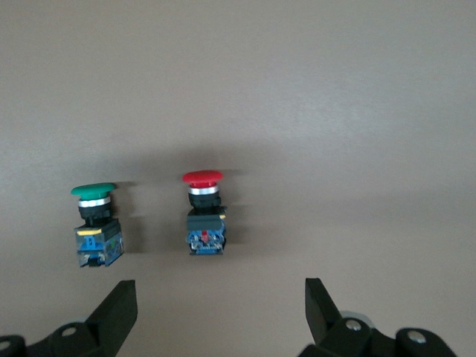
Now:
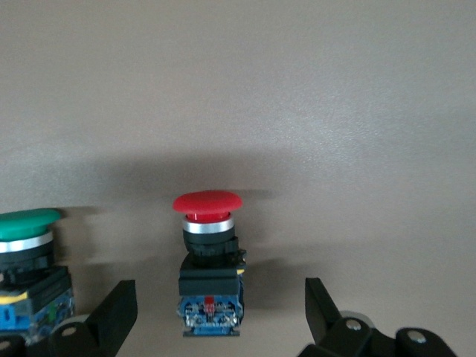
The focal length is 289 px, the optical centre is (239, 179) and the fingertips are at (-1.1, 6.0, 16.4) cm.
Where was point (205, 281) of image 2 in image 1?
[201, 222]
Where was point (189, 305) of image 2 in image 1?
[192, 236]
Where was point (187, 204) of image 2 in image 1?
[190, 178]
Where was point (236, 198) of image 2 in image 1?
[220, 174]
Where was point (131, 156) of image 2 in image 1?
[155, 149]
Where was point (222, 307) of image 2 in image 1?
[212, 237]
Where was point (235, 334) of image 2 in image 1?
[220, 253]
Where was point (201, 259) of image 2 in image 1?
[199, 209]
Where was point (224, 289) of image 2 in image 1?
[213, 227]
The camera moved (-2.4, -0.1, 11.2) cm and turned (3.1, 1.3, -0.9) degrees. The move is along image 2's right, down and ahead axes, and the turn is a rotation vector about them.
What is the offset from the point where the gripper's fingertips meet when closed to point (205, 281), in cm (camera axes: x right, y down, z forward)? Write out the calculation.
Same point in image 1: (201, 222)
Lens distortion: small
Without the rotation = (201, 222) rotated by (-3.1, -1.3, 0.9) degrees = (193, 238)
Shift in y = 238 - 281 = -43 px
Pixels from centre = 238 - 179 = 59 px
Depth = (focal length * move down - pixels from centre * move ahead) / shift = (289 * (-0.1) - 59 * 11.2) / (-43) = (-28.9 - 660.8) / (-43) = -689.7 / (-43) = 16.0 cm
Right of the camera = (x - centre x) * depth / focal length = (205 - 239) * 16.0 / 289 = -1.9 cm
Down from the camera = (y - centre y) * depth / focal length = (281 - 179) * 16.0 / 289 = 5.6 cm
Offset = (right, down, depth) - fingertips = (-1.9, 5.6, 16.0) - (-1.1, 6.0, 16.4) = (-0.8, -0.4, -0.4) cm
Is that point where the fingertips would close? yes
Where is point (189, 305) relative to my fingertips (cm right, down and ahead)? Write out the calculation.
Same point in image 1: (192, 236)
Lens distortion: small
Without the rotation = (192, 236) rotated by (-3.1, -1.3, 0.9) degrees = (184, 252)
Shift in y = 252 - 305 = -53 px
Pixels from centre = 252 - 179 = 73 px
Depth = (focal length * move down - pixels from centre * move ahead) / shift = (289 * (-0.1) - 73 * 11.2) / (-53) = (-28.9 - 817.6) / (-53) = -846.5 / (-53) = 16.0 cm
Right of the camera = (x - centre x) * depth / focal length = (189 - 239) * 16.0 / 289 = -2.8 cm
Down from the camera = (y - centre y) * depth / focal length = (305 - 179) * 16.0 / 289 = 7.0 cm
Offset = (right, down, depth) - fingertips = (-2.8, 7.0, 16.0) - (-1.1, 6.0, 16.4) = (-1.7, 1.0, -0.4) cm
Is that point where the fingertips would close? yes
